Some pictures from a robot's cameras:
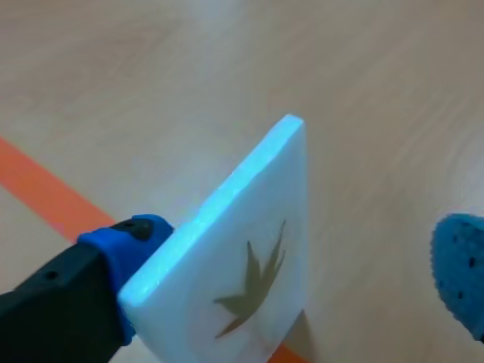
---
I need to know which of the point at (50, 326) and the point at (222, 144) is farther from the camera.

The point at (222, 144)

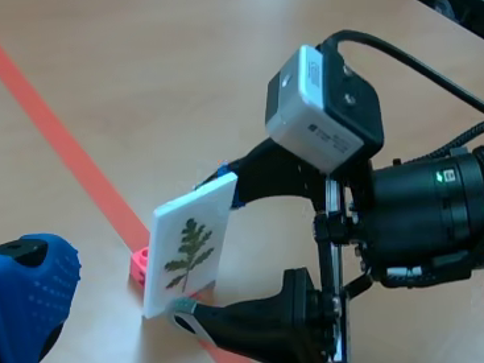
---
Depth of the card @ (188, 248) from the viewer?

Around 0.283 meters

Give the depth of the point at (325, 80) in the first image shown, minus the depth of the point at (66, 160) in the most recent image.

-0.144 meters

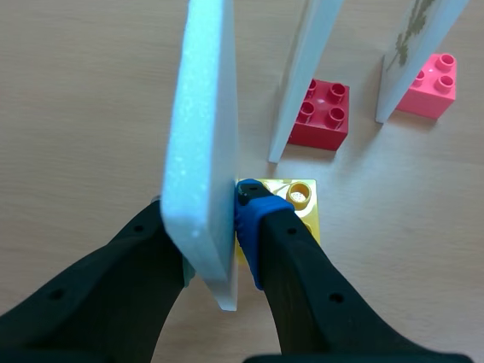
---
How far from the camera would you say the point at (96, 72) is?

Around 0.218 meters

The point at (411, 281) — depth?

Around 0.169 meters

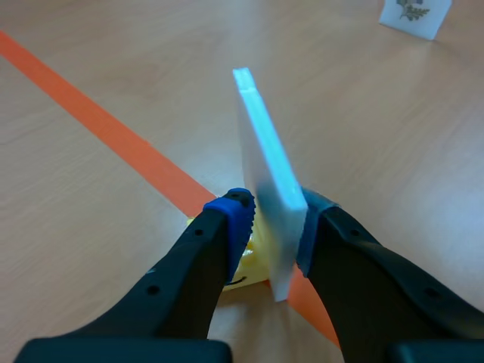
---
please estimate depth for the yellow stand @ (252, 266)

Around 0.132 meters

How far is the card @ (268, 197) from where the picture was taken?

Around 0.094 meters

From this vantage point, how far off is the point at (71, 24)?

Around 0.289 meters

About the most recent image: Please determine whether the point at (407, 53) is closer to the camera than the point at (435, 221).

No

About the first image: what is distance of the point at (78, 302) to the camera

Around 0.084 meters

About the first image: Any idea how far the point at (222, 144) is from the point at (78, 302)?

Around 0.141 meters

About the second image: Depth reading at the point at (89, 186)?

Around 0.376 meters

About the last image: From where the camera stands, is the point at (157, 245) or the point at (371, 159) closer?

The point at (157, 245)

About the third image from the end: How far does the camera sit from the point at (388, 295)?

Around 0.354 meters

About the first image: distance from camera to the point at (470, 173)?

Around 0.196 meters

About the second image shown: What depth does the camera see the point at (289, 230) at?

Around 0.380 meters

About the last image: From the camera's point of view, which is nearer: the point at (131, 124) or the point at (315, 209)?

The point at (315, 209)

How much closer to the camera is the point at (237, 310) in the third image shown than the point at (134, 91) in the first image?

0.084 meters

